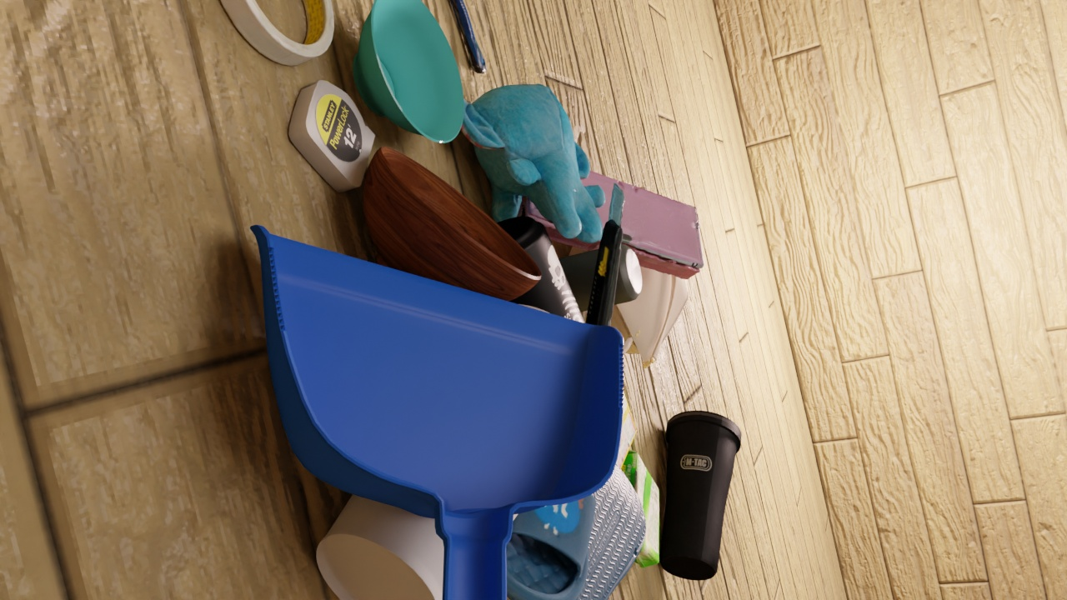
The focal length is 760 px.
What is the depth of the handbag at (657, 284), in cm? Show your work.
Edge pixels: (666, 197), (593, 322)
Real size ≈ 17.6 cm
Size in pixels = √((666 - 593)² + (322 - 197)²) = 145 px
Depth = focal length · real size / size in pixels = 760 · 17.6 / 145 = 92.2 cm
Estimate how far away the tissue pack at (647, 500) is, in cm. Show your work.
Edge pixels: (635, 450), (651, 565)
Real size ≈ 13.7 cm
Size in pixels = √((651 - 635)² + (565 - 450)²) = 116 px
Depth = focal length · real size / size in pixels = 760 · 13.7 / 116 = 89.8 cm
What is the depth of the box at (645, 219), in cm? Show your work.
Edge pixels: (522, 202), (703, 253)
Real size ≈ 20.7 cm
Size in pixels = √((703 - 522)² + (253 - 202)²) = 188 px
Depth = focal length · real size / size in pixels = 760 · 20.7 / 188 = 83.7 cm
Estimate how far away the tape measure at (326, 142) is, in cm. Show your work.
Edge pixels: (297, 95), (364, 174)
Real size ≈ 7.2 cm
Size in pixels = √((364 - 297)² + (174 - 95)²) = 104 px
Depth = focal length · real size / size in pixels = 760 · 7.2 / 104 = 52.6 cm
